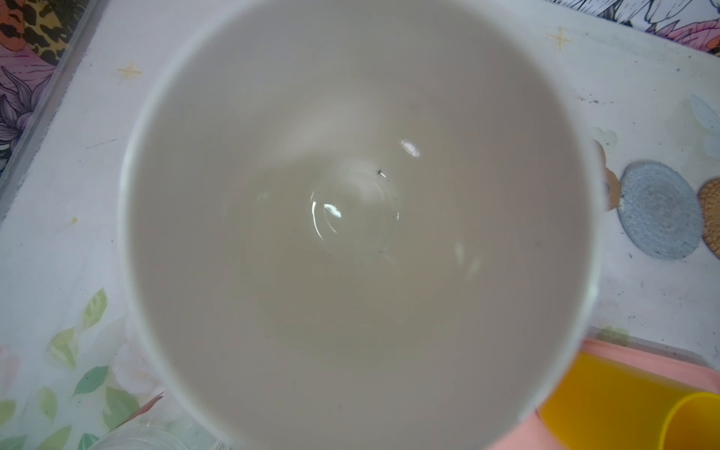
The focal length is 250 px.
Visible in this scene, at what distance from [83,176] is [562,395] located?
0.464 meters

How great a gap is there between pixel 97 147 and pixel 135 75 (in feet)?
0.261

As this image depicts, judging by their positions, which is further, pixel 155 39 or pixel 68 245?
pixel 155 39

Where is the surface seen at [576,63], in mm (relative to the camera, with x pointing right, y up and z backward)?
(292, 185, -326)

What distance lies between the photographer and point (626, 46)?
340 mm

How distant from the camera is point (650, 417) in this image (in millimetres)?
155

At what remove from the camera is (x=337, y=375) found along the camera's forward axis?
0.071 meters

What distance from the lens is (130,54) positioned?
0.875 feet

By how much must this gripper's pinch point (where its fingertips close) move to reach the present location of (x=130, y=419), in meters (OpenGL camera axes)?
(-0.180, -0.106, -0.114)

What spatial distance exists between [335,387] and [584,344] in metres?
0.307

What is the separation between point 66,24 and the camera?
30.0 centimetres

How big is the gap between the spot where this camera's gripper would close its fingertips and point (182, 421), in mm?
211

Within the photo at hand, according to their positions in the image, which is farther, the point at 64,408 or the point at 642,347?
the point at 642,347

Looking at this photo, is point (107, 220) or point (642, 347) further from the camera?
point (642, 347)

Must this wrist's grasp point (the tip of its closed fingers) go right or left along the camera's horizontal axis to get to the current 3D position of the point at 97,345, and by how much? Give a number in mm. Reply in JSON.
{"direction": "left", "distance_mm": 215}

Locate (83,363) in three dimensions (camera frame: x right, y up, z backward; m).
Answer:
(-0.224, -0.115, -0.212)

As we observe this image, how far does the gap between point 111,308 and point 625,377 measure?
41.1 centimetres

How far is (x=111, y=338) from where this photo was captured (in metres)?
0.218

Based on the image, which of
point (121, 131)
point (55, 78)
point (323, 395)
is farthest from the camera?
point (55, 78)

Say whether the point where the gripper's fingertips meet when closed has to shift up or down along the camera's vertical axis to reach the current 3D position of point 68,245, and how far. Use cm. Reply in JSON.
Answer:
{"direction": "up", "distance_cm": 2.6}

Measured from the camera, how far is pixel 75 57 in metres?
0.265

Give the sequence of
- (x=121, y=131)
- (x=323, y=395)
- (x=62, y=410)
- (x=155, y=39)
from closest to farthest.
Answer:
1. (x=323, y=395)
2. (x=62, y=410)
3. (x=121, y=131)
4. (x=155, y=39)

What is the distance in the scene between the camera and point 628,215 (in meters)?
0.287

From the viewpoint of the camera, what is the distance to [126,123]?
9.95 inches

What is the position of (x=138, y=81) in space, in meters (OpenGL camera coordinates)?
(-0.220, 0.131, -0.262)

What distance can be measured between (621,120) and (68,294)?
619 millimetres

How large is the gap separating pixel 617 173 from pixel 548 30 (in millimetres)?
191
